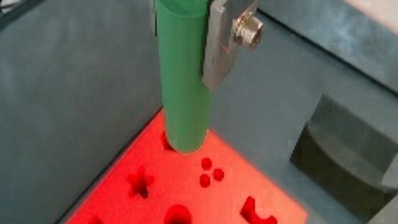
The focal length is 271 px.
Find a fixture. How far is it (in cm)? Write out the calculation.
Pixel: (351, 153)
Endpoints: (323, 188), (373, 127)
Apparent span = √((373 - 323)² + (188 - 127)²) = 79 px
Physical span ≈ 11.4 cm
Depth = focal length · physical span / apparent span = 271 · 11.4 / 79 = 39.1 cm
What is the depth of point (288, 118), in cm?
47.6
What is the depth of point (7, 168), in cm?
35.5
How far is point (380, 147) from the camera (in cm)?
41.4
